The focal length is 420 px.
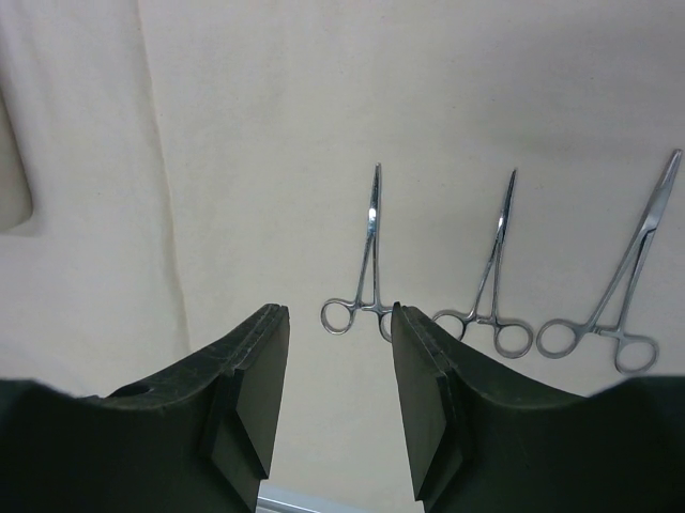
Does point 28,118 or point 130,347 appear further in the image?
point 130,347

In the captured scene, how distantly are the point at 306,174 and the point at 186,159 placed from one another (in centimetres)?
8.3

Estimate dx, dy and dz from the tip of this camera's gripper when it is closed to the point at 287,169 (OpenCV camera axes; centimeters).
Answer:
(-3.0, -7.3, 11.6)

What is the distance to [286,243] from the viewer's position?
28.8 centimetres

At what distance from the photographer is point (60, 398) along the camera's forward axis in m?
0.04

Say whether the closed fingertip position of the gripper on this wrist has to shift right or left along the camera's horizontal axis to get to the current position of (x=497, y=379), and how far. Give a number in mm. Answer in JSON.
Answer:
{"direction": "right", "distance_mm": 32}

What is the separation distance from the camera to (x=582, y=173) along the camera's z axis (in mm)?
225

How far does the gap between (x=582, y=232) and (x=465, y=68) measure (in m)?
0.11

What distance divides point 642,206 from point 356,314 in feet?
0.59

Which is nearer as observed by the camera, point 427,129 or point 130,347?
point 427,129

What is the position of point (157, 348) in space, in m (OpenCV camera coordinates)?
(-0.156, 0.080, 0.359)

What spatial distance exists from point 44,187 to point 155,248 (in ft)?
0.33

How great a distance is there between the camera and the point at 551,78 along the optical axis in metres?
0.21

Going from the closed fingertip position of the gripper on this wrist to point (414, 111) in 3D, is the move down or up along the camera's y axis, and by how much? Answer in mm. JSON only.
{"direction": "up", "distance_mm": 98}

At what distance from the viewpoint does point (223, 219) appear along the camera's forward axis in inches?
11.48

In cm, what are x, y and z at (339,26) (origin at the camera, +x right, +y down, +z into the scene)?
(0.0, -12.3, 22.4)

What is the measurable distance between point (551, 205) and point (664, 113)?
0.216ft

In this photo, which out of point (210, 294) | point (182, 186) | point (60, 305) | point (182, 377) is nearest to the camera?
point (182, 377)

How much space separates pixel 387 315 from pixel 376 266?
0.124 feet

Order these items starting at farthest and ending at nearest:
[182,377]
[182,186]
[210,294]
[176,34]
[210,294] → [182,186] → [176,34] → [182,377]

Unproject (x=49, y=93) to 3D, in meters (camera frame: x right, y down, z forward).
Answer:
(-0.198, -0.110, 0.283)

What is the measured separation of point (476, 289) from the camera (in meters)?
0.27

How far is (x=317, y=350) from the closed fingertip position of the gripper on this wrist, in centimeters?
17.8

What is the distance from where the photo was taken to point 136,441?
0.05 metres

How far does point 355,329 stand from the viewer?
30.2 centimetres

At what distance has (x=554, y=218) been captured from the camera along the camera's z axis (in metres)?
0.24

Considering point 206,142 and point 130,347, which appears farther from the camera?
point 130,347
